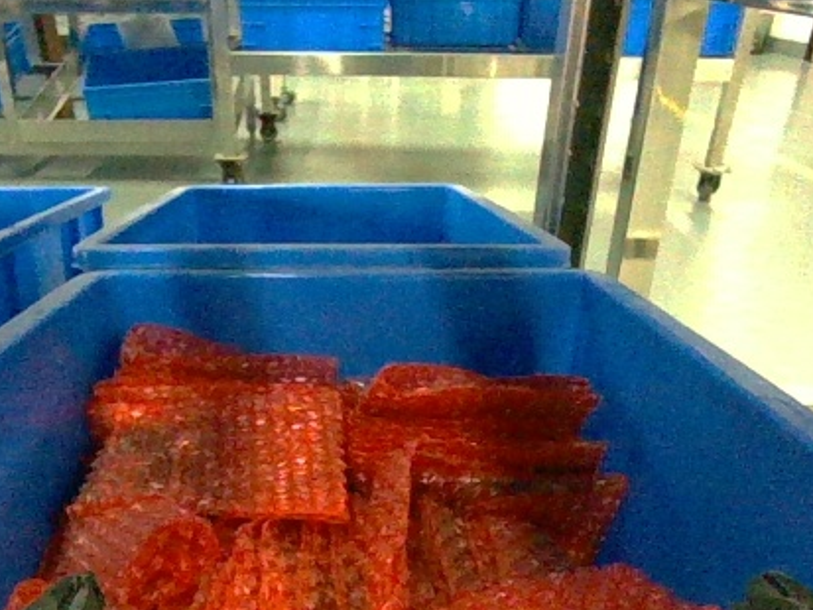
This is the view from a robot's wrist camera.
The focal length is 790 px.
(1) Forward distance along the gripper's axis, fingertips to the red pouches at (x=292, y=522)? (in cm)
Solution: 22.9
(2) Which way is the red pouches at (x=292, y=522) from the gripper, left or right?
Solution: left
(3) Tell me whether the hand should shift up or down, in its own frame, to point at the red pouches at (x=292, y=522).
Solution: down
